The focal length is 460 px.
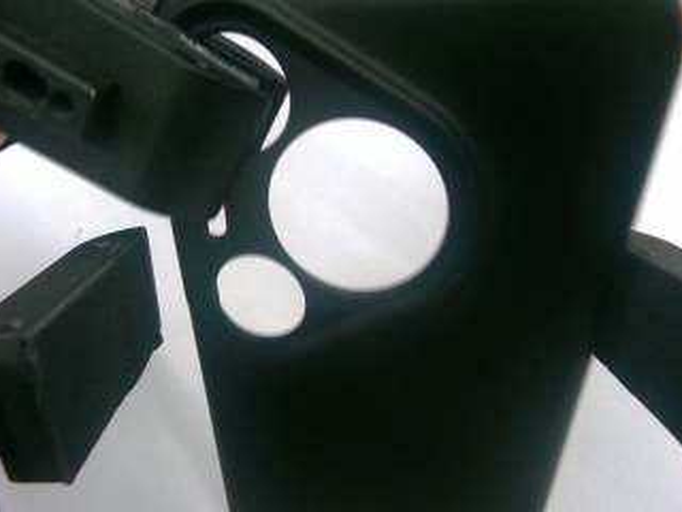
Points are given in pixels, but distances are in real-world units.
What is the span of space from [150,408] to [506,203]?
20.4 cm

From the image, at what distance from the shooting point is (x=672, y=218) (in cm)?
24.1

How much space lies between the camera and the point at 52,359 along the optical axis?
0.061 m

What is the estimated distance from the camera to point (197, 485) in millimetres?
197

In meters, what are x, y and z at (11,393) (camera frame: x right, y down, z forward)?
(-0.043, 0.018, 0.059)

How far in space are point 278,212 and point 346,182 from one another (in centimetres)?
4.7

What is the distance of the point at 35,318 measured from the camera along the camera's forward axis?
0.060 meters

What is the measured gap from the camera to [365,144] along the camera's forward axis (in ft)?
1.030

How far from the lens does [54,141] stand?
64mm

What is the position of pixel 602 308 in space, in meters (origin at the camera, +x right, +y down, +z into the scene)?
(0.049, 0.010, 0.087)

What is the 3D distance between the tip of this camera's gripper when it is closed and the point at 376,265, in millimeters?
140

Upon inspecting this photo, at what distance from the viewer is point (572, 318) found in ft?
0.288

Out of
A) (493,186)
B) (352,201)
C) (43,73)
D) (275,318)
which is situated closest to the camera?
(43,73)

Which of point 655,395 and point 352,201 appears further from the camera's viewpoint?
point 352,201

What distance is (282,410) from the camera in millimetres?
93

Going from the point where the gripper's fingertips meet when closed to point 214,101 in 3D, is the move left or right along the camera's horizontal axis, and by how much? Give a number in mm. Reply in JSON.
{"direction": "left", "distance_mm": 23}

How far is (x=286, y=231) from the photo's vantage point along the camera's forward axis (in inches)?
10.94

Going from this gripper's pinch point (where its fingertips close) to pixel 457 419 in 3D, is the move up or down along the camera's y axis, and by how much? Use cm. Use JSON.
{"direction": "down", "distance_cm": 2.7}

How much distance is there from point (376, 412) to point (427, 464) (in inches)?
0.66

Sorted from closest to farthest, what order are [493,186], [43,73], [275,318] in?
[43,73] < [493,186] < [275,318]

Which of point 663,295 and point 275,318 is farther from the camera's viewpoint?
point 275,318

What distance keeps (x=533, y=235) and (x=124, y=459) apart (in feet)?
0.681

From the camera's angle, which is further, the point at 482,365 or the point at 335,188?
the point at 335,188

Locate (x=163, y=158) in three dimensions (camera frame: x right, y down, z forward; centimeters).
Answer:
(-2.5, -1.3, 6.3)

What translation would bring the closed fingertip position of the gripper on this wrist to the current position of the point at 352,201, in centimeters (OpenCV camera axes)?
(0.1, -4.0, 17.2)

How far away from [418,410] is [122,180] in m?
0.069

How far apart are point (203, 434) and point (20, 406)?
16.4 cm
